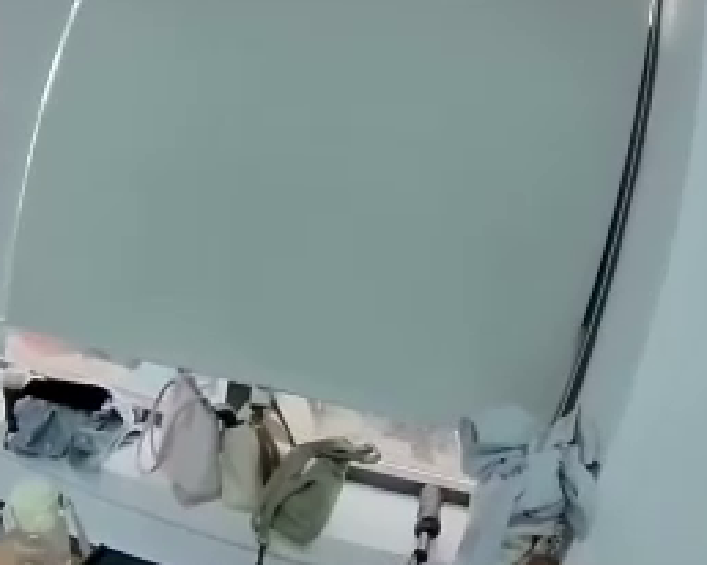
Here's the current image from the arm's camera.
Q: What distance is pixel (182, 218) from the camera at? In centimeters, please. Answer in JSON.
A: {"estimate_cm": 111.7}
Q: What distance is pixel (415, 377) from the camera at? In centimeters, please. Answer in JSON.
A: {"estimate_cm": 107.1}
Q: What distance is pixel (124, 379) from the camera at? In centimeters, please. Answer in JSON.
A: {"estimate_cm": 115.3}
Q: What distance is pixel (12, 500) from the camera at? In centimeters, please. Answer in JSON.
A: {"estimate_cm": 41.3}
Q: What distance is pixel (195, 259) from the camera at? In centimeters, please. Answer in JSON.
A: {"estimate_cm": 111.4}
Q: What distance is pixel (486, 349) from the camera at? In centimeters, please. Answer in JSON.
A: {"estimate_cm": 105.6}
